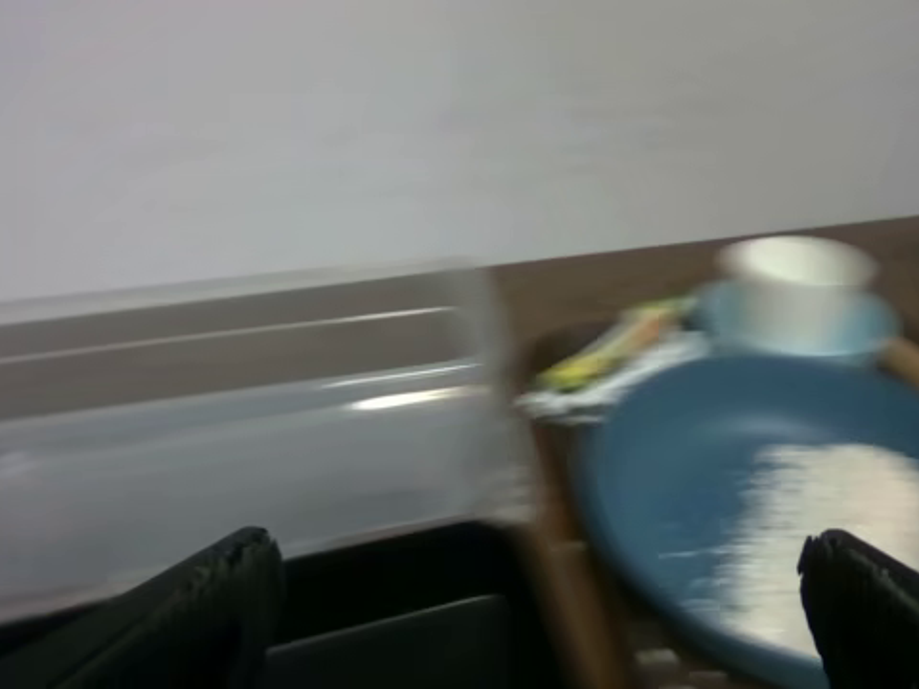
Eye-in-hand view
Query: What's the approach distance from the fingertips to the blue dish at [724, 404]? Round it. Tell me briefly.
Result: About 24 centimeters.
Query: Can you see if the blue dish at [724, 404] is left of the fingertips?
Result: no
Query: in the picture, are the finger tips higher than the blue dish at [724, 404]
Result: No.
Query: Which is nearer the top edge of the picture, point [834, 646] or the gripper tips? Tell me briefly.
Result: The gripper tips are closer to the top edge than point [834, 646].
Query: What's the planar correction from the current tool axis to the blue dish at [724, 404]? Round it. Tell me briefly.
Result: It's 11 centimeters to the right and 12 centimeters down.
